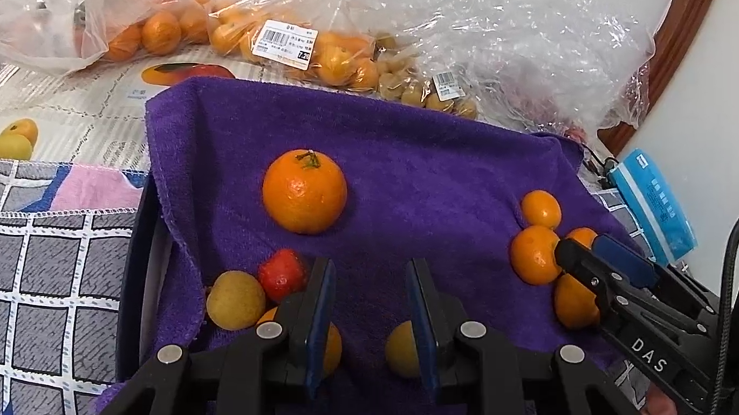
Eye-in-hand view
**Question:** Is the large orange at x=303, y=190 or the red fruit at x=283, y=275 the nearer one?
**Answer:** The red fruit.

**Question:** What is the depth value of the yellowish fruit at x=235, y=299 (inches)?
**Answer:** Approximately 4.6 inches.

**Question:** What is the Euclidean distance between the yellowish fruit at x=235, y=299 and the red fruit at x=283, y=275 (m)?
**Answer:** Approximately 0.022 metres.

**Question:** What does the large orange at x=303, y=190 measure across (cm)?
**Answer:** The large orange at x=303, y=190: about 4.2 centimetres.

